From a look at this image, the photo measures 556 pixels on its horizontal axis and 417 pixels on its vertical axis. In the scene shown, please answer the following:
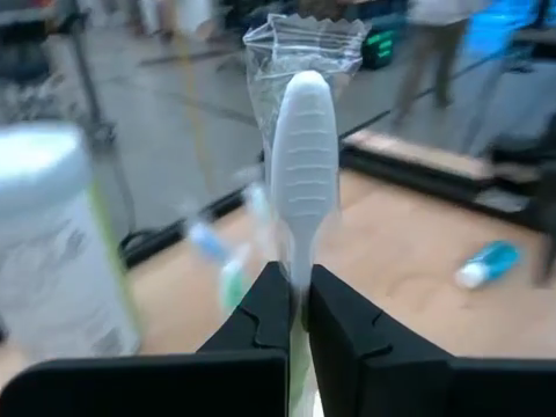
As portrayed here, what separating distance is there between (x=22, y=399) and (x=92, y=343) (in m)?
0.318

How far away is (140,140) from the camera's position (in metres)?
3.049

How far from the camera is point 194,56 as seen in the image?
5317 mm

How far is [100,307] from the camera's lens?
30.4 centimetres

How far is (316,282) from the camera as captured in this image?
0.092 metres

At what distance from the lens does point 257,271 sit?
1.510ft

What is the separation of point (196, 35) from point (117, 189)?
4271mm

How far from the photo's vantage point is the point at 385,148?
28.79 inches

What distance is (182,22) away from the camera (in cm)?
566.7

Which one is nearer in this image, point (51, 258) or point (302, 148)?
point (302, 148)

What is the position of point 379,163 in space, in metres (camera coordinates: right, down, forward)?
(0.177, -0.078, 0.668)

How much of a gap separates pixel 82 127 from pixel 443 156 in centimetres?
308.6

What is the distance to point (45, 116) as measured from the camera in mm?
3089

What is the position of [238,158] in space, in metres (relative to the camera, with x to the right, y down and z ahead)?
(-0.292, -0.364, 2.714)

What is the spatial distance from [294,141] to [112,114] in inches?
158.05

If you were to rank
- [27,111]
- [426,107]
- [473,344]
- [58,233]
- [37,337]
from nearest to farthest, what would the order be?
1. [58,233]
2. [37,337]
3. [473,344]
4. [27,111]
5. [426,107]

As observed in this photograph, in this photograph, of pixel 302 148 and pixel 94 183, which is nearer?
pixel 302 148
